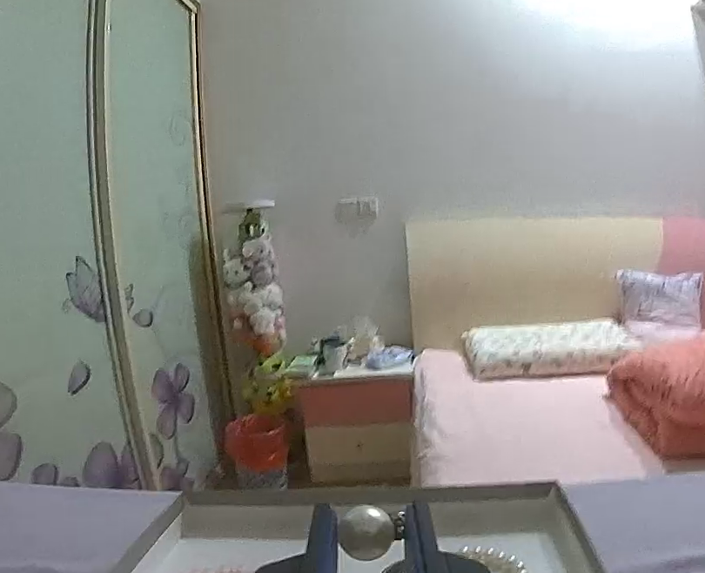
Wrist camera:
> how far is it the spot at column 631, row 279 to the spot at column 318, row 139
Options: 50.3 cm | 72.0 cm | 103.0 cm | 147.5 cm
147.5 cm
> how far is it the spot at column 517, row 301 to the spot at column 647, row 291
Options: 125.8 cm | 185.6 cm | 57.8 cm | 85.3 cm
57.8 cm
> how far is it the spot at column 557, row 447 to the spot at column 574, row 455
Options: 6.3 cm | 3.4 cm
6.3 cm
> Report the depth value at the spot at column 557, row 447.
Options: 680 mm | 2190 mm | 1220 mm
1220 mm
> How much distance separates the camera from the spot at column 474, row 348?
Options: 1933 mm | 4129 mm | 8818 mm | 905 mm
1933 mm
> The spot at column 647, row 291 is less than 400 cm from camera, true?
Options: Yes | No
Yes
